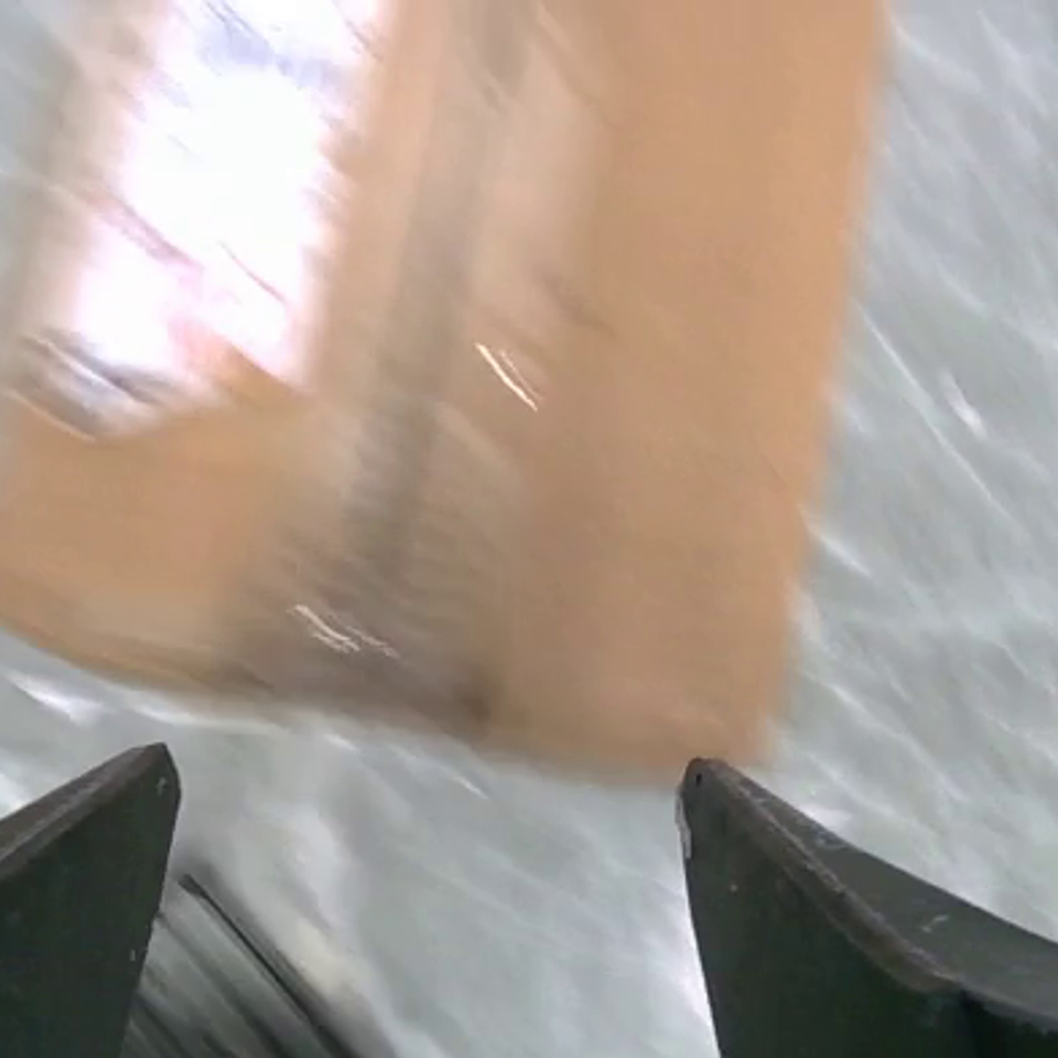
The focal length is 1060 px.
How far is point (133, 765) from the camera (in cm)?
13.7
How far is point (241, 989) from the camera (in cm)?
40.0
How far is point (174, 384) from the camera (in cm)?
42.9
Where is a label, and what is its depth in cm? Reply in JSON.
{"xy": [209, 201], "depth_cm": 43.8}
